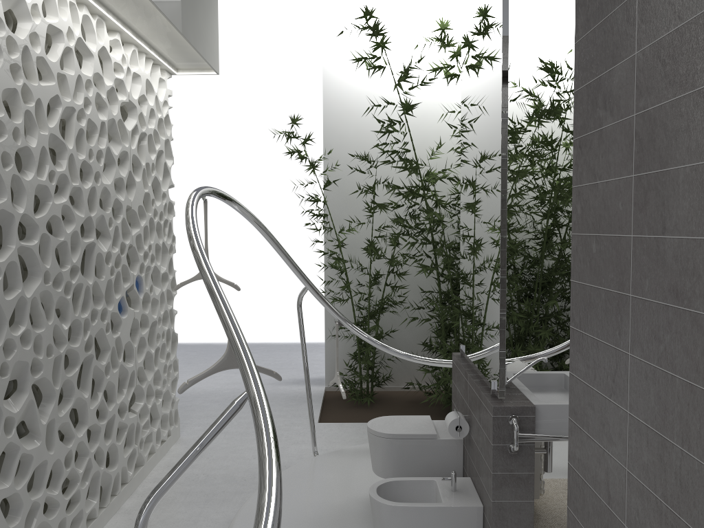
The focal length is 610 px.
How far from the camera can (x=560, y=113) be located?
534 centimetres

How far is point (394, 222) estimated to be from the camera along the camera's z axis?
6.07 meters

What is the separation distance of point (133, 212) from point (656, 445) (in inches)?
149

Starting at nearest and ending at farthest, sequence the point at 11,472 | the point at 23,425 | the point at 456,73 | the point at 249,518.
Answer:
the point at 11,472 → the point at 23,425 → the point at 249,518 → the point at 456,73

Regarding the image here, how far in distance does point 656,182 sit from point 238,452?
4.37m

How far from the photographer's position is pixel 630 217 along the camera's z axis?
1367 mm

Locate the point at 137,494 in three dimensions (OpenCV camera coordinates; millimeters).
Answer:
(-1473, 1582, 4181)

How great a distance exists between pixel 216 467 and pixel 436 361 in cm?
187

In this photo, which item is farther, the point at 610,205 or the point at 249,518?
the point at 249,518

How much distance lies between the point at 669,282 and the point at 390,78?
595 cm

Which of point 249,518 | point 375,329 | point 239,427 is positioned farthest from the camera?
point 375,329

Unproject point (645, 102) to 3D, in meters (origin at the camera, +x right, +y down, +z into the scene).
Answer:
(0.62, -0.34, 1.30)

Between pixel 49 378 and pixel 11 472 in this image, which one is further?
pixel 49 378

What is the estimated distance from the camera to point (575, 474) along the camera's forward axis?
1728 mm

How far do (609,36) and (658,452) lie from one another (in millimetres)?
965

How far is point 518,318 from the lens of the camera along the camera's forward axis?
237 inches

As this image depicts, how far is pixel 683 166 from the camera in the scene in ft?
3.75

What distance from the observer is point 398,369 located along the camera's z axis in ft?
22.8

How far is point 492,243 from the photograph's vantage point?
2.96m

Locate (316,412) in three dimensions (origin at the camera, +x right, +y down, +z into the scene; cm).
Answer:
(-35, 146, 603)

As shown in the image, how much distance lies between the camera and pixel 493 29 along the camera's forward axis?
2.91 m

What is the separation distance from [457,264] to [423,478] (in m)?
3.04

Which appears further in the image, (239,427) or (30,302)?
(239,427)
